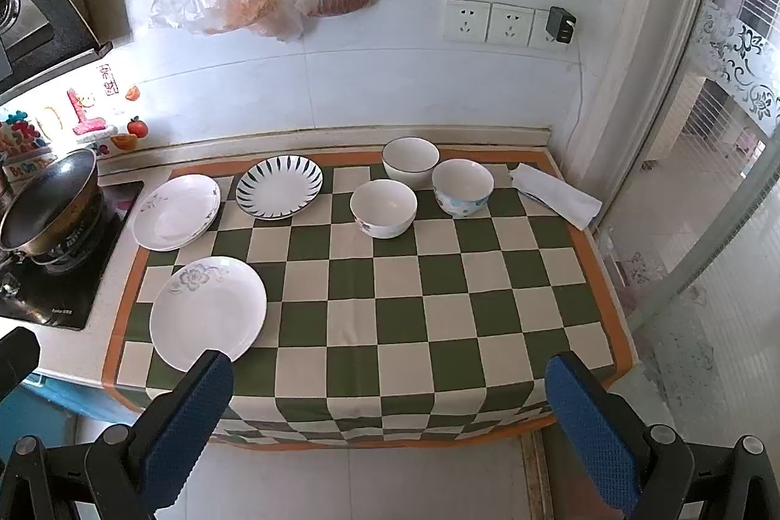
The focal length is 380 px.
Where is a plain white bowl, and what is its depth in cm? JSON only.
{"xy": [383, 204], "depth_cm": 69.5}
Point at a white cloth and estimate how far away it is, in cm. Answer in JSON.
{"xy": [565, 199], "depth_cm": 70.0}
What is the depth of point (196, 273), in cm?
59.6
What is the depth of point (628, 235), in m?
0.702
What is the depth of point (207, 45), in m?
0.604
